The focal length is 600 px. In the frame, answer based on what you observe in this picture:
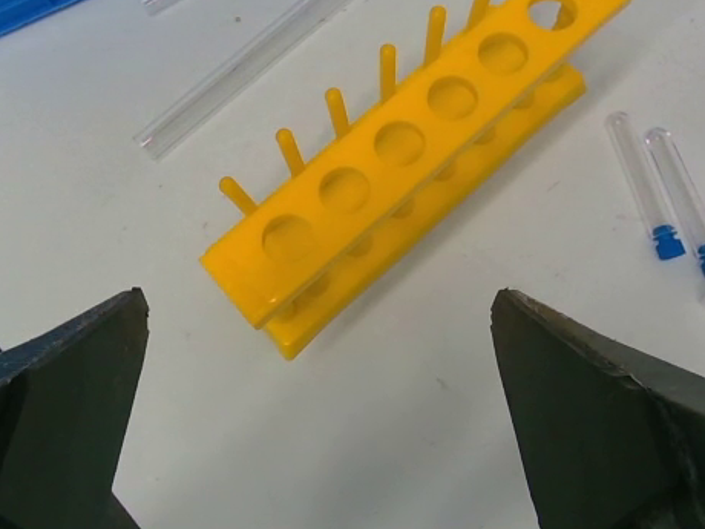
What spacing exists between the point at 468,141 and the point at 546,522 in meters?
0.18

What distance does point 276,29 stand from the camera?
0.39 m

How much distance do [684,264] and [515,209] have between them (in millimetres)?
92

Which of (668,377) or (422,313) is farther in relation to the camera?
(422,313)

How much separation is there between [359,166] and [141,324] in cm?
13.9

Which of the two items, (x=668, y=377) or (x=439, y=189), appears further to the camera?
(x=439, y=189)

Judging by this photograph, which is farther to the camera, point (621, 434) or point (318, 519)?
point (318, 519)

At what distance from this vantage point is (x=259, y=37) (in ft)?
1.26

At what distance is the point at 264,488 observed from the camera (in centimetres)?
31.3

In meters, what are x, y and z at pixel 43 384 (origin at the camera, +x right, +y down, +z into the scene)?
(-0.050, 0.019, 0.094)

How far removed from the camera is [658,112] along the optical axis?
1.149 ft

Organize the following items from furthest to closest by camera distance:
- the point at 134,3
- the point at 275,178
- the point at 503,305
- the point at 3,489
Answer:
the point at 134,3 → the point at 275,178 → the point at 503,305 → the point at 3,489

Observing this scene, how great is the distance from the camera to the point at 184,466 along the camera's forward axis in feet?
1.05

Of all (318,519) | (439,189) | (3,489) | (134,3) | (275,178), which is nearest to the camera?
(3,489)

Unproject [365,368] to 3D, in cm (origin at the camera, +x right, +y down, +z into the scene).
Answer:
(0.7, 5.5, 32.5)

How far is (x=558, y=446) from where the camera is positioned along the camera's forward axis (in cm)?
11.2

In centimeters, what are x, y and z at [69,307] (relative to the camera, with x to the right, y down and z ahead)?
(-16.8, 2.5, 34.7)

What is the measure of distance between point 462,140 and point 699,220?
6.35 inches

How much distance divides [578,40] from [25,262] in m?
0.33

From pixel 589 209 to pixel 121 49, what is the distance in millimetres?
314

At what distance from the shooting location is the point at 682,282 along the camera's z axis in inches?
12.77

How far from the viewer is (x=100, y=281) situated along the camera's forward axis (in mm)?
350

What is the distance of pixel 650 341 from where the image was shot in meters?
0.32
